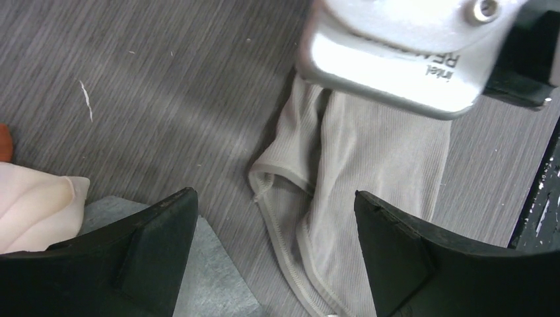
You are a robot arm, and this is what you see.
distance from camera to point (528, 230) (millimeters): 281
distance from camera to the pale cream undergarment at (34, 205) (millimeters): 147
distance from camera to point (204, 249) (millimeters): 195
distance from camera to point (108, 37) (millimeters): 181
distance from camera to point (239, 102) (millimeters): 204
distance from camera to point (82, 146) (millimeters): 179
